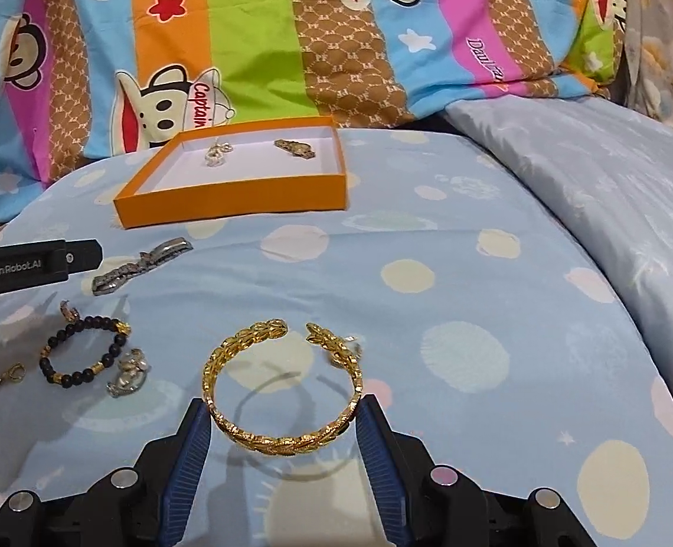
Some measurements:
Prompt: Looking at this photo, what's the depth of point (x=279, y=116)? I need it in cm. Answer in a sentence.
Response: From the lens, point (x=279, y=116) is about 54.5 centimetres away.

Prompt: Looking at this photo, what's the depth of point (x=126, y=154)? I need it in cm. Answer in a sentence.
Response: From the lens, point (x=126, y=154) is about 48.4 centimetres away.

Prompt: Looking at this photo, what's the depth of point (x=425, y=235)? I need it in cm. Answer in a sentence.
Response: From the lens, point (x=425, y=235) is about 27.1 centimetres away.

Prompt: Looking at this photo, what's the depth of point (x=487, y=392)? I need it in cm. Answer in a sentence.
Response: From the lens, point (x=487, y=392) is about 16.6 centimetres away.

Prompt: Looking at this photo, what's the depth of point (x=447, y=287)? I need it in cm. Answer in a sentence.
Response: From the lens, point (x=447, y=287) is about 22.5 centimetres away.

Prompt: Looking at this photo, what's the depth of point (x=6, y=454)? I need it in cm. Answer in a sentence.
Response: From the lens, point (x=6, y=454) is about 12.5 centimetres away.

